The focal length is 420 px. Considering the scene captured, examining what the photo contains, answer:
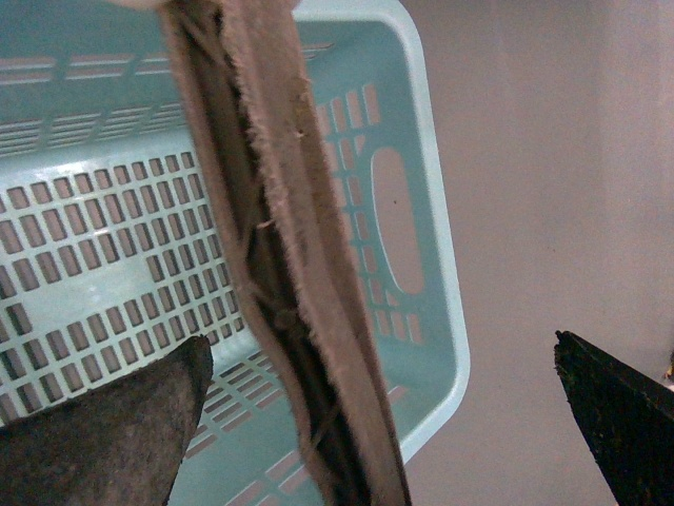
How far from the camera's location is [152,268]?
0.343 m

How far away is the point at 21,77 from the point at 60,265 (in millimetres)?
172

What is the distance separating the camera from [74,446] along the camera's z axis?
2.43 inches

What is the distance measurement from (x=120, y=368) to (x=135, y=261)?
8.5cm

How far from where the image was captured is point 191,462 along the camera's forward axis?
28.7 cm

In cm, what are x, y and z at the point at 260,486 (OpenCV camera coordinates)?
(-4.7, 14.3, 26.2)

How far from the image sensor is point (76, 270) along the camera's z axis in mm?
309

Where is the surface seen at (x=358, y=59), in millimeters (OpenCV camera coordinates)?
(14, -125, 264)

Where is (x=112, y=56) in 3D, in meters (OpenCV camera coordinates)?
(-0.092, -0.083, 0.171)

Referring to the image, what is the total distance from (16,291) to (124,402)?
0.280 meters

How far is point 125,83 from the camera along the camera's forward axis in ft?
0.667

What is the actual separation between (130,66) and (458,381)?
0.931 feet

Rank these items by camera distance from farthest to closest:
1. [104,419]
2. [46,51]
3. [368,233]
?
[368,233]
[46,51]
[104,419]

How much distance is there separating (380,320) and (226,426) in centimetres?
14.4

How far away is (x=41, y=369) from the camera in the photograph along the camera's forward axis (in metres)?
0.297

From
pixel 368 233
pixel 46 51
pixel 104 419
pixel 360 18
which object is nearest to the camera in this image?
pixel 104 419

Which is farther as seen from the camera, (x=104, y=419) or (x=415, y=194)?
(x=415, y=194)

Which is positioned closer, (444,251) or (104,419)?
(104,419)

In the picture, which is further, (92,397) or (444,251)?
(444,251)

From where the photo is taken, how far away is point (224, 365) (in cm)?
38.1

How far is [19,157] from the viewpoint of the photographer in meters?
0.270

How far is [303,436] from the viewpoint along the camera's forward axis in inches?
2.97

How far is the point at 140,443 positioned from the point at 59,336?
28.4 cm
